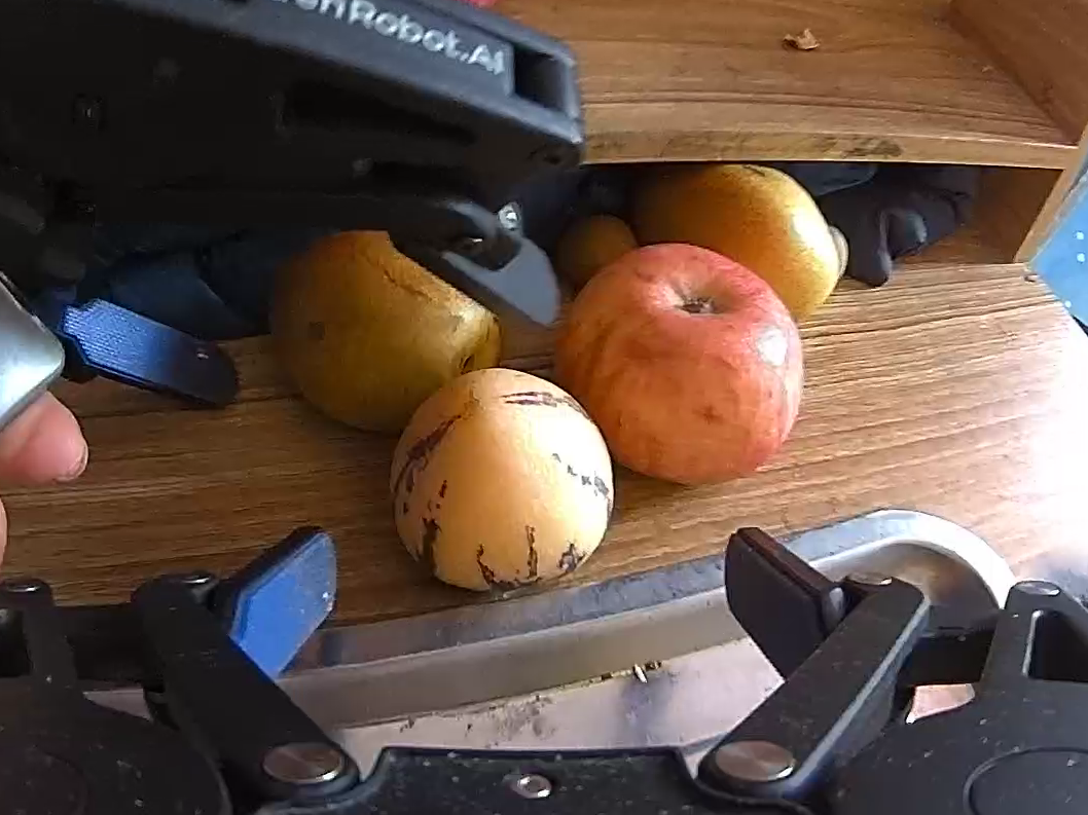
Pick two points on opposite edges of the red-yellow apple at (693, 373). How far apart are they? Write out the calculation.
Physical size ≈ 6.5 cm
Edges: (613, 262), (760, 465)
Size in pixels = √((760 − 613)² + (465 − 262)²) = 251 px
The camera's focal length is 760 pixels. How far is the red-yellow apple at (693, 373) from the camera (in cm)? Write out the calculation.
Distance from the camera = focal length × physical size ÷ size in pixels = 760 × 6.5 ÷ 251 = 19.7 cm
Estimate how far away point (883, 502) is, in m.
0.212
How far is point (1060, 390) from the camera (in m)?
0.252
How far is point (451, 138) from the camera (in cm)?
10.0
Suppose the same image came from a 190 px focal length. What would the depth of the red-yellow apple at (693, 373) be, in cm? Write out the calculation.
Distance from the camera = focal length × physical size ÷ size in pixels = 190 × 6.5 ÷ 251 = 4.9 cm
